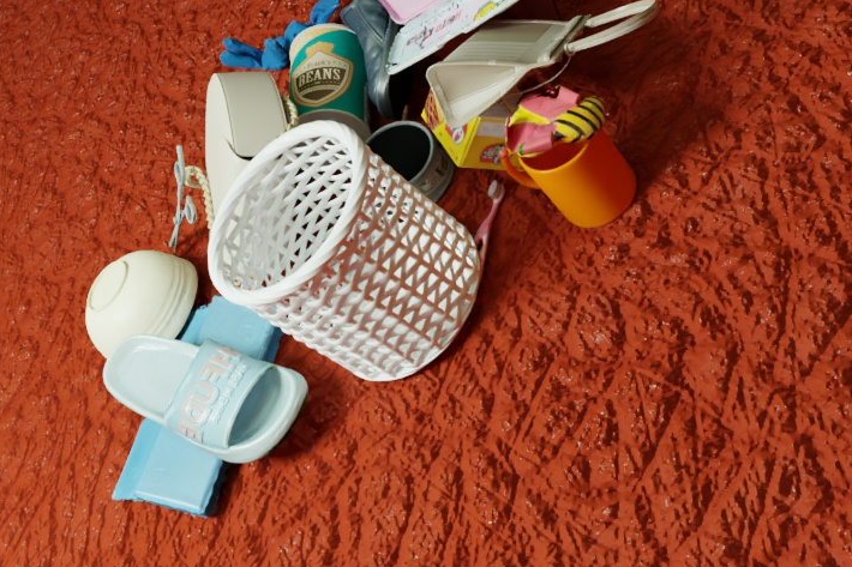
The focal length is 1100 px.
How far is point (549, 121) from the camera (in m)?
0.949
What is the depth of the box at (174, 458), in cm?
117.3
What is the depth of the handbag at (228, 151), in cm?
121.7
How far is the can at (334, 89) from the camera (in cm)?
129.4
